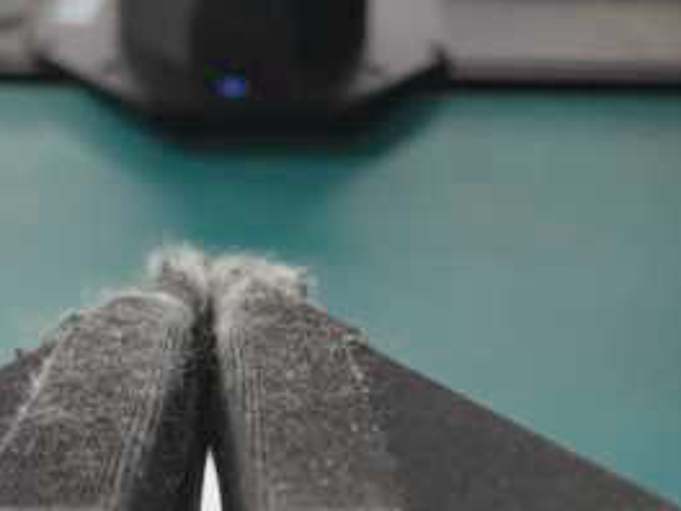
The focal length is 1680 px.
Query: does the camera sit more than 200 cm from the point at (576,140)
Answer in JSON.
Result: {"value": false}
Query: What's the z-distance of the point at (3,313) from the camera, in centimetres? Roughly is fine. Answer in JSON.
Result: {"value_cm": 69}
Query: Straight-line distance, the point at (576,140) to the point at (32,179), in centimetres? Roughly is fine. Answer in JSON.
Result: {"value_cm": 28}
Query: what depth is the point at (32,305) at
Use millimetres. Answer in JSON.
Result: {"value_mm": 692}
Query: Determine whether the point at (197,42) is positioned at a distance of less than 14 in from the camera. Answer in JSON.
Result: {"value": false}
